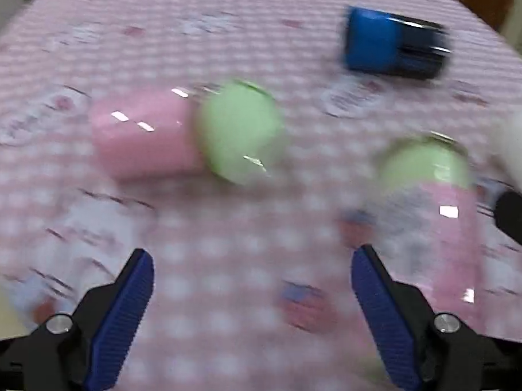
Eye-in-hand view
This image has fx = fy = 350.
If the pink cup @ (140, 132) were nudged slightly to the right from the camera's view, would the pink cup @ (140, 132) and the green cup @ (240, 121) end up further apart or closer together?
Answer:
Closer together.
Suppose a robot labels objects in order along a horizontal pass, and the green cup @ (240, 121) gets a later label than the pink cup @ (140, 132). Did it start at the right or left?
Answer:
Left.
